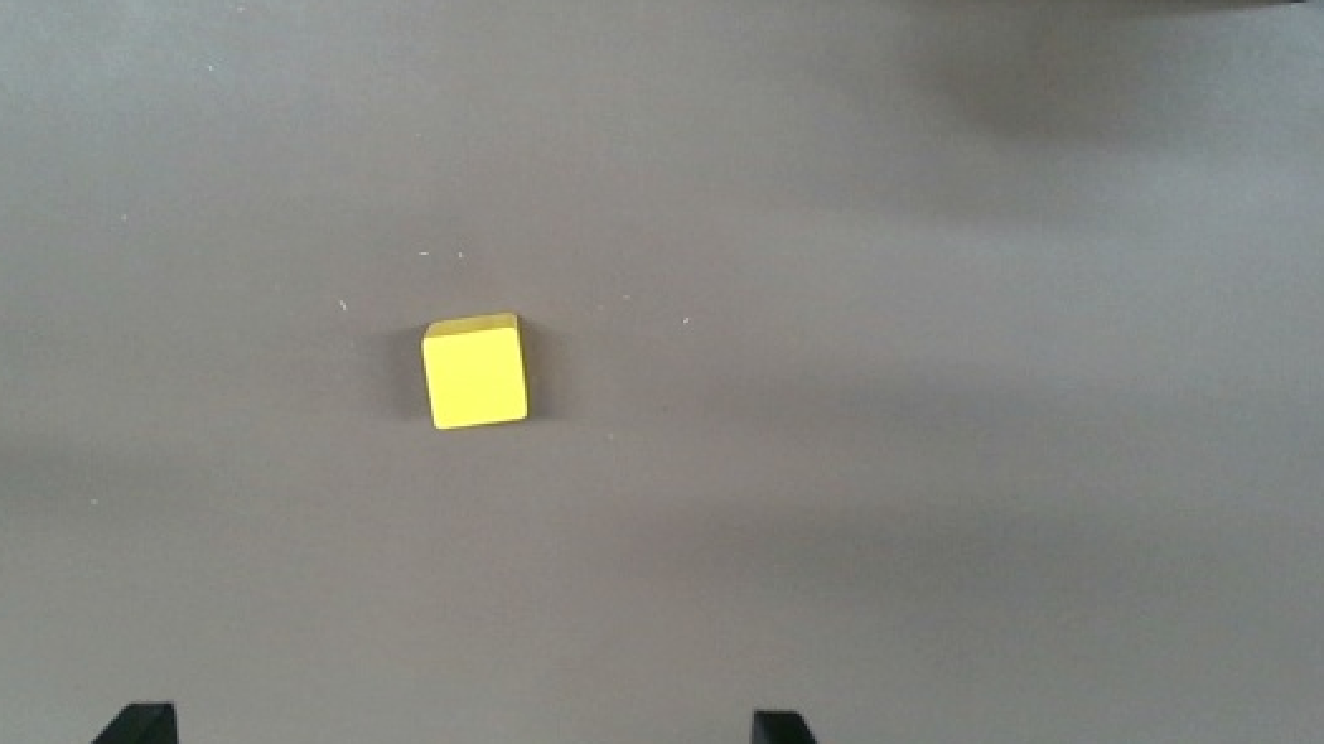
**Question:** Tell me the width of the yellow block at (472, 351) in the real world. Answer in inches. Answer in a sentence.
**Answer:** The estimated width of the yellow block at (472, 351) is 2.0 in.

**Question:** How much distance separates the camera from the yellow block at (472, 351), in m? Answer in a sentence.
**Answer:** Measured from the camera, the yellow block at (472, 351) is 0.505 m away.

